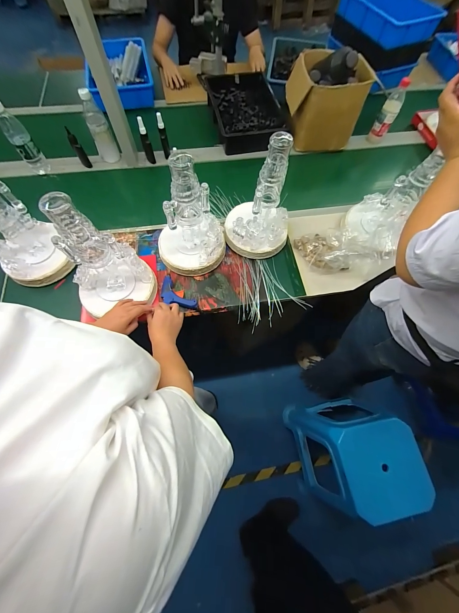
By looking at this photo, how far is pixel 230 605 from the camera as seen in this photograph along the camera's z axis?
95.3 cm

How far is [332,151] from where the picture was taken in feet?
3.37

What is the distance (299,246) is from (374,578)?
54.88 inches

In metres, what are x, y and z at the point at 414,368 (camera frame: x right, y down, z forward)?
(0.486, 0.161, 0.647)

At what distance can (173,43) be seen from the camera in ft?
4.12

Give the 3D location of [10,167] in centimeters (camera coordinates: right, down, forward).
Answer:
(-79.1, -50.3, 87.7)

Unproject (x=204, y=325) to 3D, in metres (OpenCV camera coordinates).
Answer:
(-0.137, 0.102, 1.334)

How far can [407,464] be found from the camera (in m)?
0.87

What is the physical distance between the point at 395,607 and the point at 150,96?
2257mm

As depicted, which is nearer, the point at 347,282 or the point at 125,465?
the point at 125,465

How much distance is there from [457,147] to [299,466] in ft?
4.40

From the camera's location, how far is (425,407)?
1.34 meters

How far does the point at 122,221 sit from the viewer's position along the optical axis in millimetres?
1121

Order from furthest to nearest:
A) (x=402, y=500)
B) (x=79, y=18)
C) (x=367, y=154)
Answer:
(x=367, y=154) > (x=402, y=500) > (x=79, y=18)

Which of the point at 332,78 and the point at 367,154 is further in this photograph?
the point at 367,154

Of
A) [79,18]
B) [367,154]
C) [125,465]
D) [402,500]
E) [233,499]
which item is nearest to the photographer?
[125,465]

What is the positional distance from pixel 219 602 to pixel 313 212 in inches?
61.12

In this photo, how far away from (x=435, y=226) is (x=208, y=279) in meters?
0.57

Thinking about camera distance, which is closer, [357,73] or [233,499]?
[357,73]

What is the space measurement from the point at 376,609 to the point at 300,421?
65.7cm

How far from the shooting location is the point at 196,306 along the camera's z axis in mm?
723

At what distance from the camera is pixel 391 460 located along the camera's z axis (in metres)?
0.87

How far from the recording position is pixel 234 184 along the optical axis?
1.06 meters
